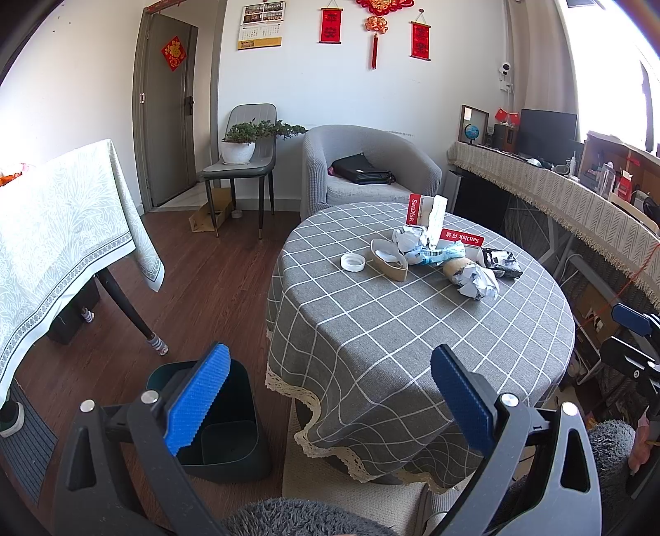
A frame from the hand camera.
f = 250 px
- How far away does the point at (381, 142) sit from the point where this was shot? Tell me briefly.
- In camera coordinates, the point at (381, 142) has a depth of 146 centimetres.
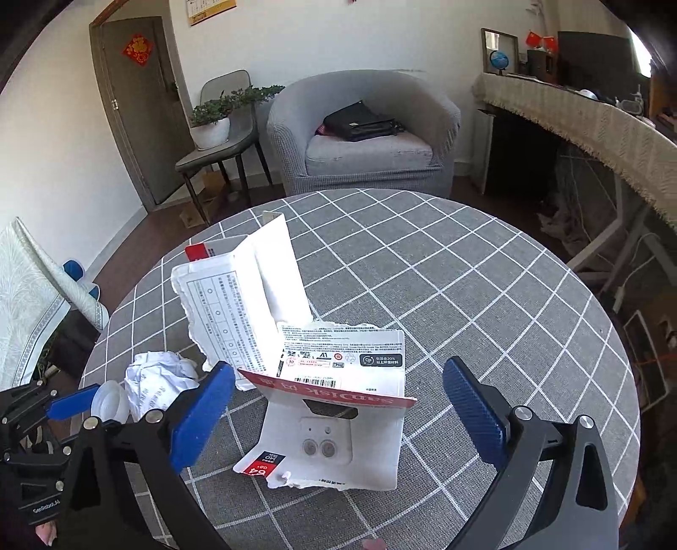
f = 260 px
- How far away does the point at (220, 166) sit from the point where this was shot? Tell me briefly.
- In camera coordinates, the point at (220, 166) has a depth of 141 centimetres.
